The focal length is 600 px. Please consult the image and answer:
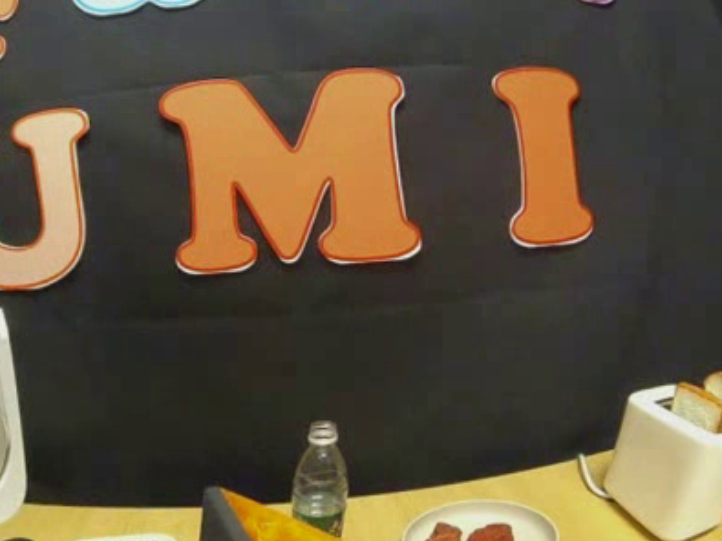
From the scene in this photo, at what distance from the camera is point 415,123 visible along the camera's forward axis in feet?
2.757

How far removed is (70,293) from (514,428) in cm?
76.8

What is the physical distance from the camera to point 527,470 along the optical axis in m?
0.947

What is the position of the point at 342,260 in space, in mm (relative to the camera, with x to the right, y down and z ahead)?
(-27, -16, 848)

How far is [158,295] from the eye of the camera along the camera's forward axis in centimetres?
82.5

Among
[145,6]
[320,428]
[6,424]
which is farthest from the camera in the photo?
[145,6]

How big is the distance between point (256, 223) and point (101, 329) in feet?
0.988

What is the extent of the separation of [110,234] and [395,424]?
0.548 metres

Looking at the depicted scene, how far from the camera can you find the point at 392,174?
843mm

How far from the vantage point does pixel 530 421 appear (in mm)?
936

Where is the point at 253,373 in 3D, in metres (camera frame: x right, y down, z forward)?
(-0.156, 0.174, 0.856)

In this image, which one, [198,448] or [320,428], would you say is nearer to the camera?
[320,428]

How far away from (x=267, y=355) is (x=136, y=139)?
16.32 inches

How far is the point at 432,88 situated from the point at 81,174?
556mm

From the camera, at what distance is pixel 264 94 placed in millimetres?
816

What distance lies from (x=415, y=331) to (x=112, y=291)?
1.518 ft

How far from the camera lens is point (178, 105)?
2.611 feet

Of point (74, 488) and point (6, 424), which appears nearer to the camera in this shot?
point (6, 424)

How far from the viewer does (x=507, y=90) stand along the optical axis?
85.6 cm

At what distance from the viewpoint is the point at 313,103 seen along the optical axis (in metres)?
0.822

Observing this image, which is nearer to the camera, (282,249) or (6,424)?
(6,424)

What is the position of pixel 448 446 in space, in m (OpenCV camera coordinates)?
(0.164, 0.305, 0.905)

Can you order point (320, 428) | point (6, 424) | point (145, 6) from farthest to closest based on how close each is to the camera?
1. point (145, 6)
2. point (320, 428)
3. point (6, 424)
